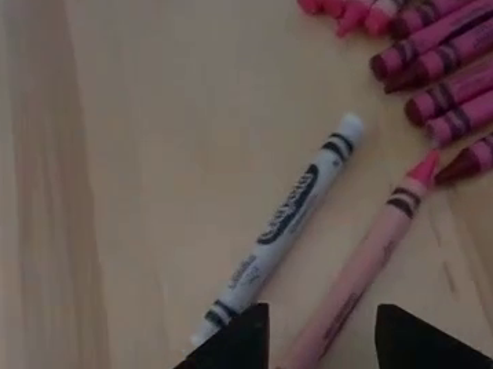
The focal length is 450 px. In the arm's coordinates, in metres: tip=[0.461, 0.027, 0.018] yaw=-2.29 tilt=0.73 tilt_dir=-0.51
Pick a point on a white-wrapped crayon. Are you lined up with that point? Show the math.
White-wrapped crayon: at (277, 223)
Going straight down, the gripper lands at: (332, 335)
Error right in the picture ≈ -0.014 m
Error up in the picture ≈ 0.031 m
Picture right, in the arm's axes = (cos(yaw), sin(yaw)) = (cos(-2.29), sin(-2.29)) = (-0.659, -0.752)
Picture up, in the arm's axes = (-sin(yaw), cos(yaw)) = (0.752, -0.659)
Move = error right × picture right + error up × picture up = -0.014 × (-0.659, -0.752) + 0.031 × (0.752, -0.659) = (0.033, -0.010) m
New position = tip + move = (0.461, 0.027) + (0.033, -0.010) = (0.494, 0.017) m
Distance to move = √(0.033² + (-0.010)²) = 0.034 m
Lined up (within 0.02 m)? 0.034 ≥ 0.02, so no
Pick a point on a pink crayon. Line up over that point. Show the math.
Pink crayon: at (346, 285)
Going straight down, the gripper lands at: (332, 335)
Error right in the picture ≈ 0.004 m
Error up in the picture ≈ 0.013 m
Picture right, in the arm's axes = (cos(yaw), sin(yaw)) = (cos(-2.29), sin(-2.29)) = (-0.659, -0.752)
Picture up, in the arm's axes = (-sin(yaw), cos(yaw)) = (0.752, -0.659)
Move = error right × picture right + error up × picture up = 0.004 × (-0.659, -0.752) + 0.013 × (0.752, -0.659) = (0.007, -0.012) m
New position = tip + move = (0.461, 0.027) + (0.007, -0.012) = (0.468, 0.015) m
Distance to move = √(0.007² + (-0.012)²) = 0.014 m
Lined up before moving (within 0.02 m)? 0.014 < 0.02, so yes
